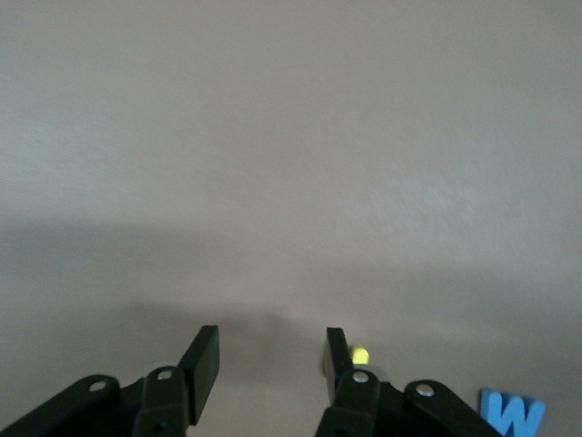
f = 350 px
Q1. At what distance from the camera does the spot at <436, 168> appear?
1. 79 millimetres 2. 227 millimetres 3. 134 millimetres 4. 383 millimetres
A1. 2

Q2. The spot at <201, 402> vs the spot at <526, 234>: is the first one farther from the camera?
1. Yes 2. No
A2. 2

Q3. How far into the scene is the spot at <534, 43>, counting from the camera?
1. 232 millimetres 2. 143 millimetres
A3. 1

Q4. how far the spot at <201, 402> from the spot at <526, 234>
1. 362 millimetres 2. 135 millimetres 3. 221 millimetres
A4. 3

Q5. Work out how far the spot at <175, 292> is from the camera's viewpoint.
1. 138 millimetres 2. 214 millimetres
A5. 2

